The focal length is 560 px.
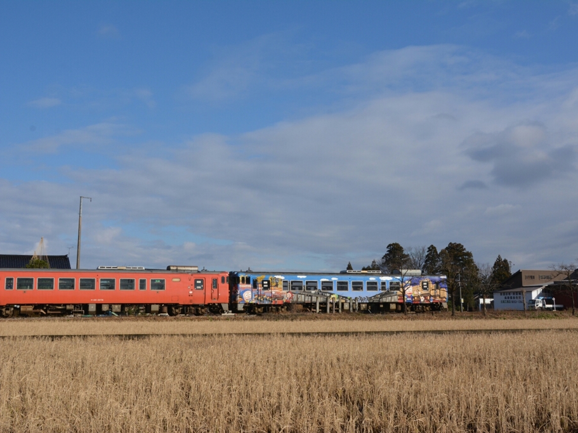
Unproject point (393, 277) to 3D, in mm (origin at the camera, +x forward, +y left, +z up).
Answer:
(44277, -8171, -4844)

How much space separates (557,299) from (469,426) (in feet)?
234

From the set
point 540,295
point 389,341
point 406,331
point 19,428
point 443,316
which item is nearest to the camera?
point 19,428

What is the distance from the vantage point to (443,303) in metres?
46.4

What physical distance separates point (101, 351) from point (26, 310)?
23698 millimetres

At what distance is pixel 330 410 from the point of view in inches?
307

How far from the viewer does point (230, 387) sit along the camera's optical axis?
9739 mm

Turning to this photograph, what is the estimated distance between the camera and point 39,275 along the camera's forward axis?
3431 centimetres

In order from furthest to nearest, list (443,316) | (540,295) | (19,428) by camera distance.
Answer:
(540,295), (443,316), (19,428)

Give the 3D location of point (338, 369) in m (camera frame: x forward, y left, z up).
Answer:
(11.35, -1.00, -3.08)

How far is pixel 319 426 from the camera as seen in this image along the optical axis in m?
7.52

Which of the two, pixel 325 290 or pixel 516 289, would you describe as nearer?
pixel 325 290

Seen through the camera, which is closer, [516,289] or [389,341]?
[389,341]

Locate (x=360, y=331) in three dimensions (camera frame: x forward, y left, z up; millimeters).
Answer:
(23939, -3046, -4885)

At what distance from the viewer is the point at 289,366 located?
1183cm

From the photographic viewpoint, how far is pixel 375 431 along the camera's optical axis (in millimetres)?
7547

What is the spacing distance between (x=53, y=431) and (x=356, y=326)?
21.3 m

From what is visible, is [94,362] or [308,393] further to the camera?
[94,362]

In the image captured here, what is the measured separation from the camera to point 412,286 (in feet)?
146

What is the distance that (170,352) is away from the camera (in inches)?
566

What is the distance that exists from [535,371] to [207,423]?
7.06m

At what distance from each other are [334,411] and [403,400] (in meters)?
1.25

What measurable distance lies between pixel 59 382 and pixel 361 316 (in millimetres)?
28134
